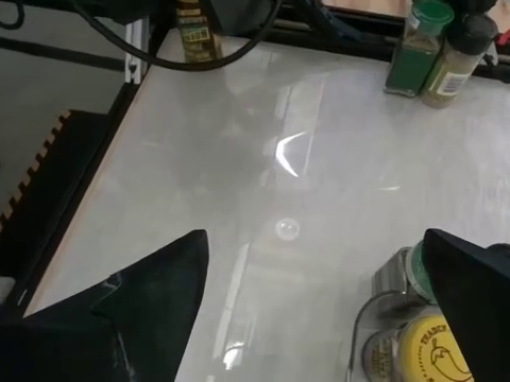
Should the end effector go left or right so it's aligned with the yellow lid near (434, 362)? -> I'm going with right.
In the wrist camera image, what side-to-side and up-down translation aligns the tool tip with the green-lidded jar near (431, 16)? In mm, please. -> 132 millimetres to the right and 99 millimetres up in the gripper's frame.
How far ahead of the fingertips, in the direction they point, is the green-lidded jar near (431, 16)? In mm, please. -> 295 millimetres more.
How much should the hand move up or down, in its own frame, to line up with the yellow lid near (434, 362)? In mm, please. -> 104 millimetres down in the wrist view.
